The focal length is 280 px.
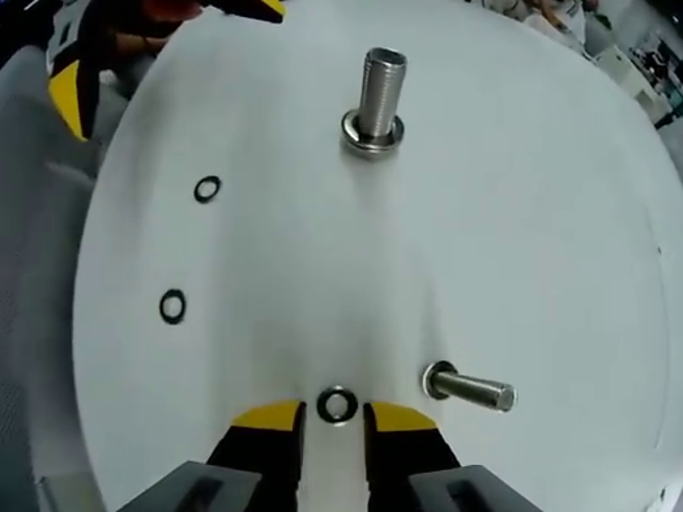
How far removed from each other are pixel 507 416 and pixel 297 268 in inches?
5.71

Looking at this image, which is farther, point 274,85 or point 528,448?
point 274,85

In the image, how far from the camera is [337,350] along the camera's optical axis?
0.126 metres

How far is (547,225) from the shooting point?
15.5 centimetres

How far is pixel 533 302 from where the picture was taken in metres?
0.138

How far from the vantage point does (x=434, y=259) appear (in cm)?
14.3

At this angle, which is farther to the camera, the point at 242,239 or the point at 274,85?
the point at 274,85

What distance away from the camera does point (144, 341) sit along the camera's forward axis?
0.122 m

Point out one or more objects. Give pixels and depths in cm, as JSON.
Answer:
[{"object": "washer", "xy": [338, 406], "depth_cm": 11.8}, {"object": "small bolt", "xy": [470, 384], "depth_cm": 8.8}]

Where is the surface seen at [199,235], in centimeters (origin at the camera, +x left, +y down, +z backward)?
(8.0, -1.3, -14.2)

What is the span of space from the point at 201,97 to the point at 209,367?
0.204m

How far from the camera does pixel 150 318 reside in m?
0.126

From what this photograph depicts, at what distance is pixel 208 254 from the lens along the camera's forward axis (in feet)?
0.455

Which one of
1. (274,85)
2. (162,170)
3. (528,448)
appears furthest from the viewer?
(274,85)

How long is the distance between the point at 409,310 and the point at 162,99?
0.860 ft

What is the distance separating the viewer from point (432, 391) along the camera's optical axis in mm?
118

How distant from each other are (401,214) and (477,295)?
61mm

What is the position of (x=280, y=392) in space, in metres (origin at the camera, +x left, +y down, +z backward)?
(0.029, 0.065, -0.119)
